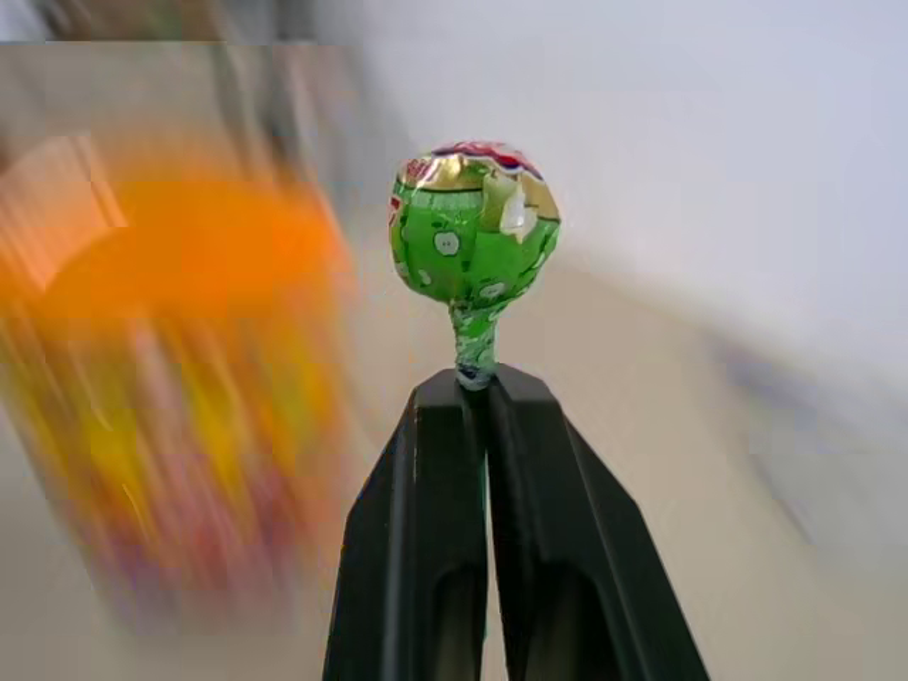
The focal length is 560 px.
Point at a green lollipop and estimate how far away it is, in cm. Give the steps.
Pixel: (474, 239)
Opposite edges: (414, 291), (556, 208)
Size in the image = sqrt((556 - 414)**2 + (291 - 208)**2) = 164 px
Physical size ~ 2.4 cm
Distance from the camera = focal length * physical size / size in the image = 560 * 2.4 / 164 = 8.2 cm
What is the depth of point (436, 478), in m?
0.067
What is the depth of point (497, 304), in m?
0.084
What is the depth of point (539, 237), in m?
0.080
